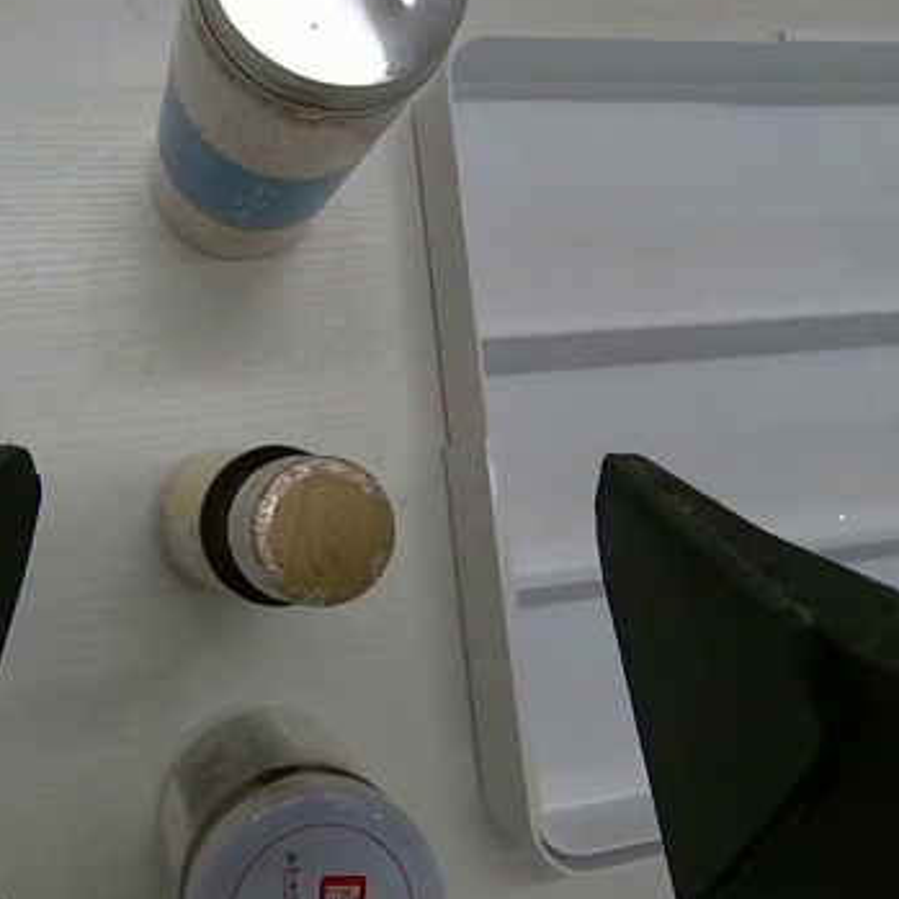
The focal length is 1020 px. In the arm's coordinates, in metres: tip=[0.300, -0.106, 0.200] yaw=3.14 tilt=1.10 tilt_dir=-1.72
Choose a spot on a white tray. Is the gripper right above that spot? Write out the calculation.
White tray: pixel (810, 274)
Where the gripper would land: (260, 490)
Error right in the picture ≈ 0.244 m
Error up in the picture ≈ 0.098 m
Picture right, in the arm's axes = (cos(yaw), sin(yaw)) = (cos(3.14), sin(3.14)) = (-1.000, 0.002)
Picture up, in the arm's axes = (-sin(yaw), cos(yaw)) = (-0.002, -1.000)
Move = error right × picture right + error up × picture up = 0.244 × (-1.000, 0.002) + 0.098 × (-0.002, -1.000) = (-0.244, -0.098) m
New position = tip + move = (0.300, -0.106) + (-0.244, -0.098) = (0.056, -0.204) m
Length of the move = √((-0.244)² + (-0.098)²) = 0.263 m
Lined up (within 0.02 m)? 0.263 ≥ 0.02, so no
